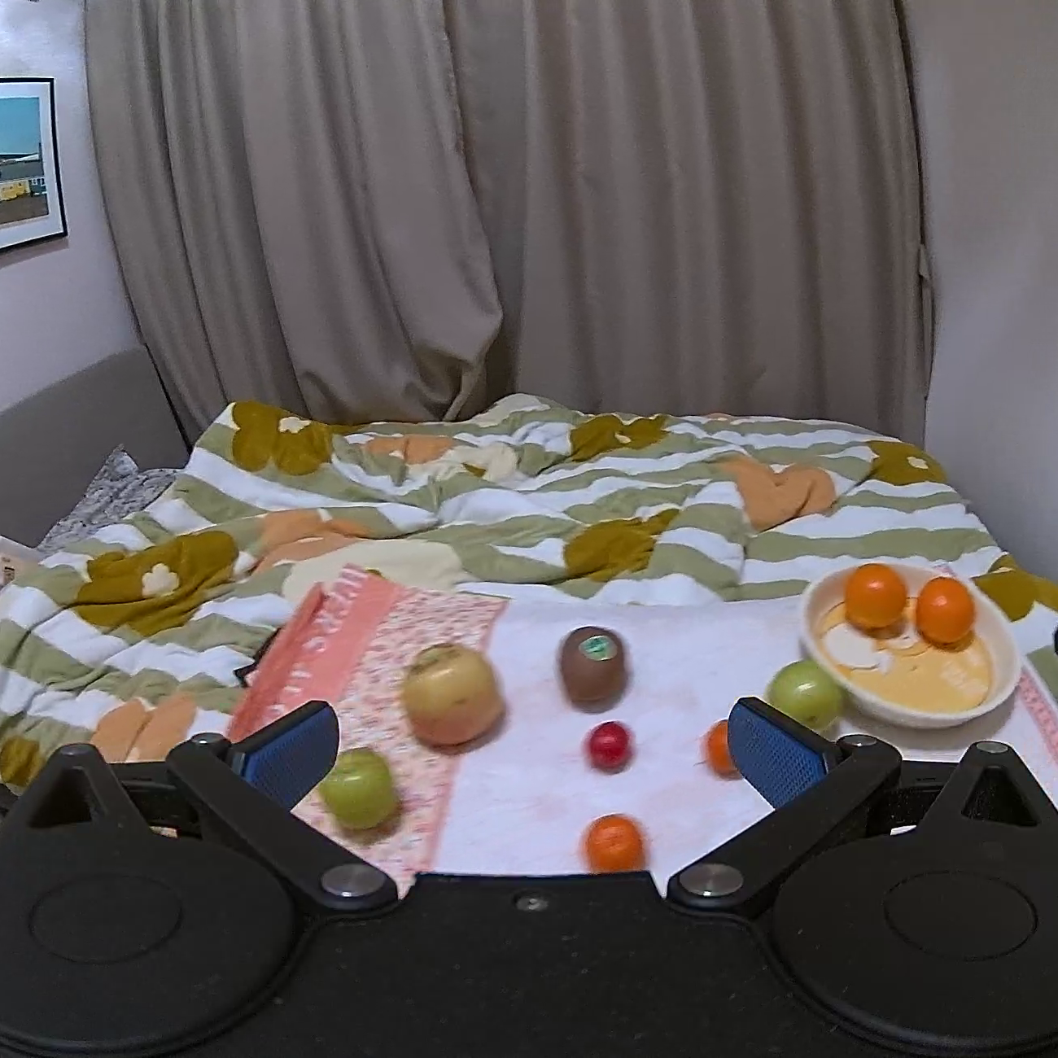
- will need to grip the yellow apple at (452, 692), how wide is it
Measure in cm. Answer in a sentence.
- The width of the yellow apple at (452, 692) is 6.8cm.
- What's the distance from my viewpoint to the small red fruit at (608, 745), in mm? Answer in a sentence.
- The z-distance from the camera to the small red fruit at (608, 745) is 383mm.
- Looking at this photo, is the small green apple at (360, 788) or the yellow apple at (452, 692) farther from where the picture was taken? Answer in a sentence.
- Between the small green apple at (360, 788) and the yellow apple at (452, 692), the object deeper in the scene is the yellow apple.
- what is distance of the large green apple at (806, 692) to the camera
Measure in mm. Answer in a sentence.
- Seen from the camera, the large green apple at (806, 692) lies at a depth of 369mm.
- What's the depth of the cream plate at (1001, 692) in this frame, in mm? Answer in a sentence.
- In this image, the depth of the cream plate at (1001, 692) is roughly 342mm.
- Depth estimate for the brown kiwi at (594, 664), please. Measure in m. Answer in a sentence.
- Along the camera's viewing axis, the brown kiwi at (594, 664) is 0.430m out.
